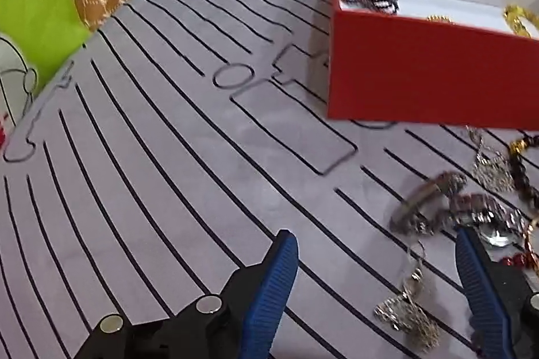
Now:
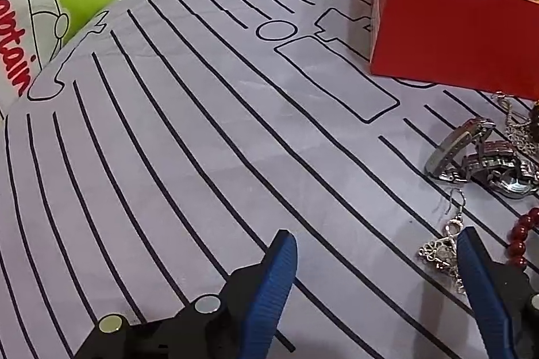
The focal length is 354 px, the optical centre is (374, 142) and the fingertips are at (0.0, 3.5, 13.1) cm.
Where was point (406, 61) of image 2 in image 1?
[363, 104]
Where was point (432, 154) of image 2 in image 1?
[397, 208]
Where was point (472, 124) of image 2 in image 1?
[442, 179]
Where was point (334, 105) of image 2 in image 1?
[289, 159]
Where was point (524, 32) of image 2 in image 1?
[489, 65]
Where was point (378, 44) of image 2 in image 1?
[333, 88]
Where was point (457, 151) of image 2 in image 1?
[425, 204]
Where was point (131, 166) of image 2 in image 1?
[98, 229]
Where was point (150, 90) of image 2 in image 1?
[112, 150]
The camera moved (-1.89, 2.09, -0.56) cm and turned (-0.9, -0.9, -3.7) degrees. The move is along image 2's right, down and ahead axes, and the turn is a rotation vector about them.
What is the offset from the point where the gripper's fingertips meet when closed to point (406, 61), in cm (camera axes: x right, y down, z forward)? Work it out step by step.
Match in image 1: (363, 104)
Lens distortion: small
Without the rotation = (363, 104) rotated by (0.9, 0.9, 3.7) degrees = (371, 98)
Disparity in y = 98 - 61 = 37 px
Pixels from centre = 98 - 142 = -44 px
Depth = (focal length * move down - pixels from centre * move ahead) / disparity = (354 * 2.09 - (-44) * (-0.56)) / 37 = (739.86 - 24.64) / 37 = 715.22 / 37 = 19.3 cm
Right of the camera = (x - centre x) * depth / focal length = (406 - 374) * 19.3 / 354 = 1.7 cm
Down from the camera = (y - centre y) * depth / focal length = (61 - 142) * 19.3 / 354 = -4.4 cm
Offset = (right, down, depth) - fingertips = (1.7, -4.4, 19.3) - (0.0, 3.5, 13.1) = (1.7, -7.9, 6.2) cm
Between the fingers? no
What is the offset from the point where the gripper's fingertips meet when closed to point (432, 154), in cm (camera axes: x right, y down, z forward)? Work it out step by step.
Match in image 1: (397, 208)
Lens distortion: small
Without the rotation = (397, 208) rotated by (0.9, 0.9, 3.7) degrees = (398, 204)
Disparity in y = 204 - 154 = 50 px
Pixels from centre = 204 - 142 = 62 px
Depth = (focal length * move down - pixels from centre * move ahead) / disparity = (354 * 2.09 - 62 * (-0.56)) / 50 = (739.86 - (-34.72)) / 50 = 774.58 / 50 = 15.5 cm
Right of the camera = (x - centre x) * depth / focal length = (432 - 374) * 15.5 / 354 = 2.5 cm
Down from the camera = (y - centre y) * depth / focal length = (154 - 142) * 15.5 / 354 = 0.5 cm
Offset = (right, down, depth) - fingertips = (2.5, 0.5, 15.5) - (0.0, 3.5, 13.1) = (2.5, -3.0, 2.4) cm
Between the fingers? no
